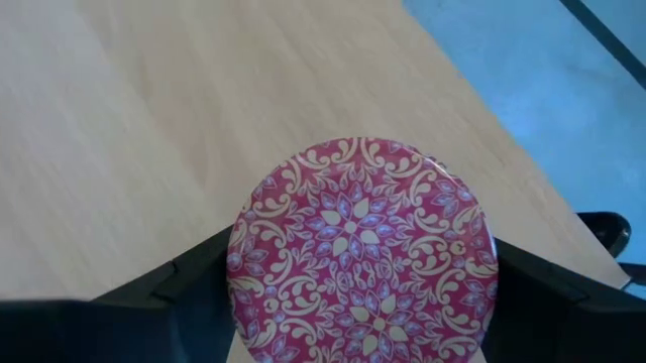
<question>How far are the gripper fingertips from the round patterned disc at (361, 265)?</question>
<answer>The round patterned disc at (361, 265) is 1.3 inches away.</answer>
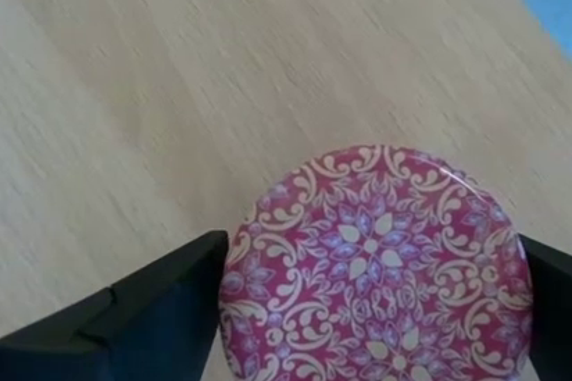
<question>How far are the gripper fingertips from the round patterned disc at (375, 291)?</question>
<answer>The round patterned disc at (375, 291) is 1.0 inches away.</answer>
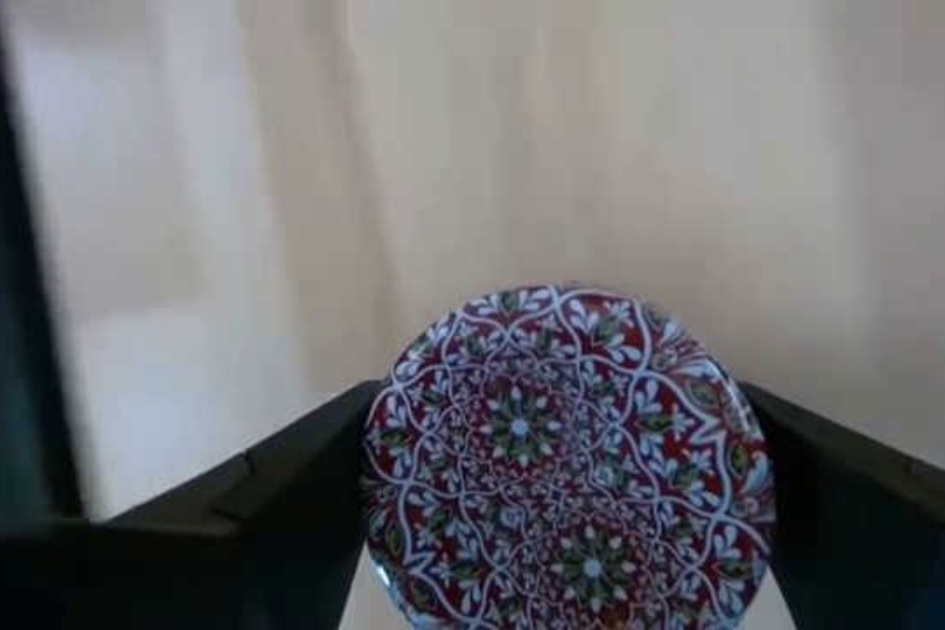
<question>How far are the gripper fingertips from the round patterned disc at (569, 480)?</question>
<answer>The round patterned disc at (569, 480) is 1.3 inches away.</answer>
